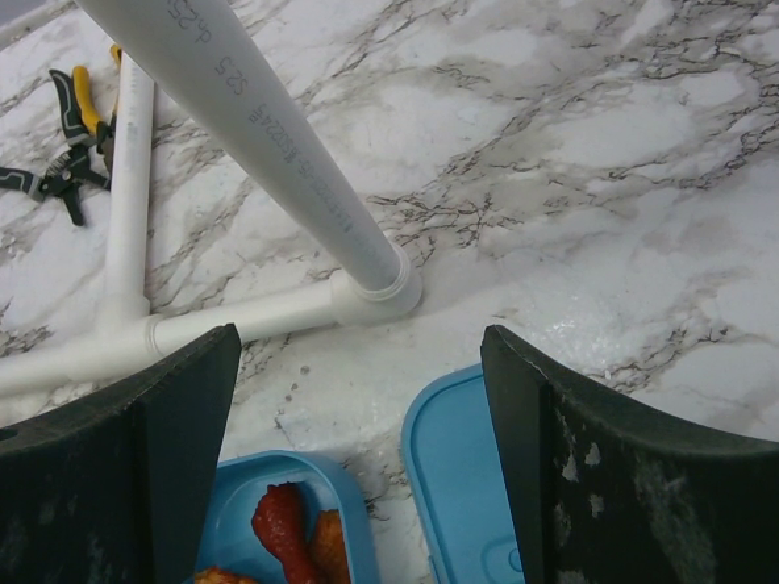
> Horizontal centring check: should the slanting white pipe at <158, 4> move left or right, with the camera held still?
right
> one word, left or right: which side of the slanting white pipe at <158, 4> is the blue tray at <450, 458> on in the picture?
right
> To reach the blue tray at <450, 458>, which is stationary, would the slanting white pipe at <158, 4> move closer to the camera or farther from the camera?
farther
